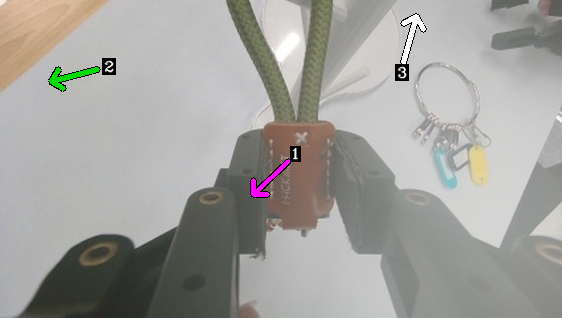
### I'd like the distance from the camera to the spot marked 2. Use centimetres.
26.7

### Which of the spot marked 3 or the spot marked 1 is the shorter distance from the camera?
spot marked 1

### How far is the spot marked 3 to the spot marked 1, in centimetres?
39.3

